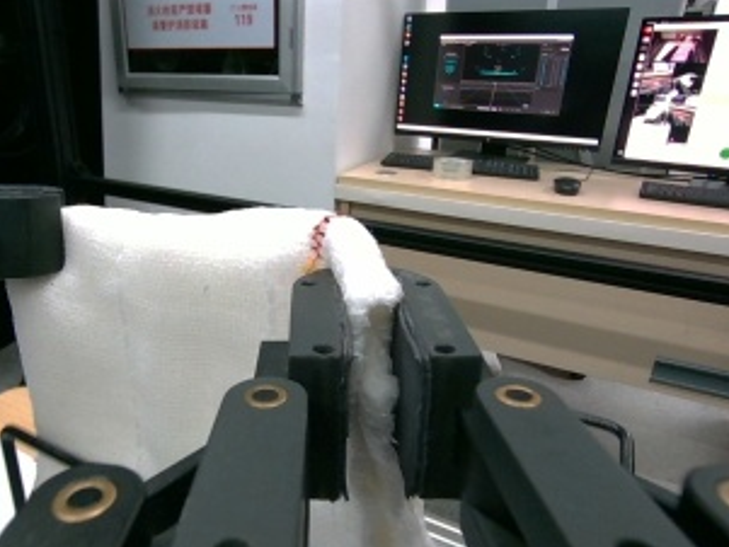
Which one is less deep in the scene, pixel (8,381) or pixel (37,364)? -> pixel (37,364)
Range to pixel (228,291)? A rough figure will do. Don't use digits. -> thirteen centimetres
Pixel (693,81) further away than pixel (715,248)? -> yes
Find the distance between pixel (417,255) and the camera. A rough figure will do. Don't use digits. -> one hundred forty-three centimetres
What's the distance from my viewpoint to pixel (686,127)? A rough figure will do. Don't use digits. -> one hundred thirty-eight centimetres
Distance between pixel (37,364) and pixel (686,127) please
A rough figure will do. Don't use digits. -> one hundred fifty-seven centimetres
